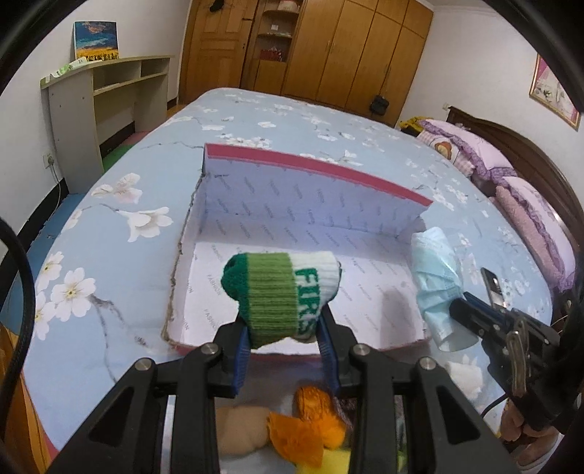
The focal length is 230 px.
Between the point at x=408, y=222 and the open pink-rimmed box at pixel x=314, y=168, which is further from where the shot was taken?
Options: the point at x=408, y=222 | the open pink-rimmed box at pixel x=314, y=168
the point at x=408, y=222
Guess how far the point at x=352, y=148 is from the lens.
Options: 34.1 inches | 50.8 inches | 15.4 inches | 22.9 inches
22.9 inches
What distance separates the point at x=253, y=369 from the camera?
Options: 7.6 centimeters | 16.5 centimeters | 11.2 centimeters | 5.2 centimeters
16.5 centimeters
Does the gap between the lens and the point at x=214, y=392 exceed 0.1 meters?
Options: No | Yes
No
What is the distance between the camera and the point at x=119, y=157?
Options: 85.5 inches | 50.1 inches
50.1 inches
